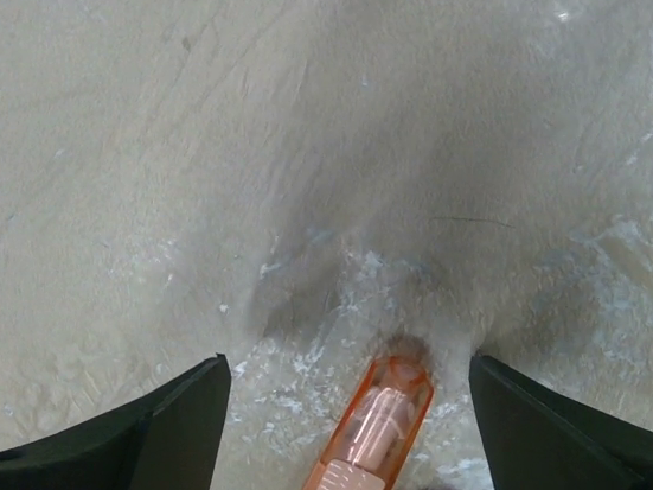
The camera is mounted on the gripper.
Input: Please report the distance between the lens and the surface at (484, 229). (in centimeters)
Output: Close to 13.8 centimeters.
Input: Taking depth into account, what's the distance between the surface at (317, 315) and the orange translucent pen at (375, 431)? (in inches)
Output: About 1.5 inches.
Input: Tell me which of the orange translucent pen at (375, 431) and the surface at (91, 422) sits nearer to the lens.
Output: the surface at (91, 422)
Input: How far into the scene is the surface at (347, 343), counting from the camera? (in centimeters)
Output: It's roughly 15.9 centimeters from the lens.
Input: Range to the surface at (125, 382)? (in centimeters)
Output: 18.6 centimeters from the camera.
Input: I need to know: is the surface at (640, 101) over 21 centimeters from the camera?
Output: No
